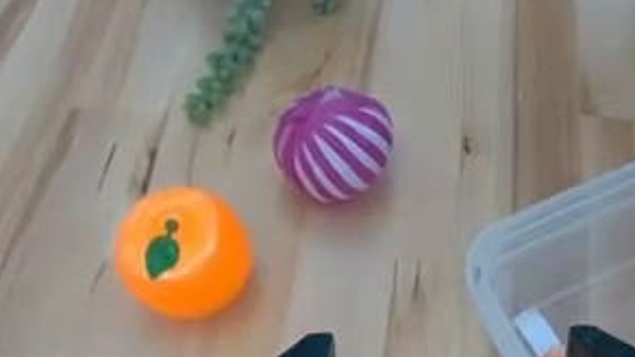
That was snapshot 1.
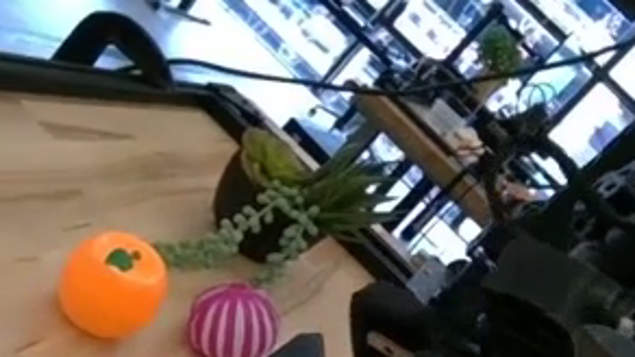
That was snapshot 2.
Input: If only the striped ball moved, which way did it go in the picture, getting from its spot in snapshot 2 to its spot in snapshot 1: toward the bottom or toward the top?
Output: Toward the top
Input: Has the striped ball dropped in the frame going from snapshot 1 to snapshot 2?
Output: Yes
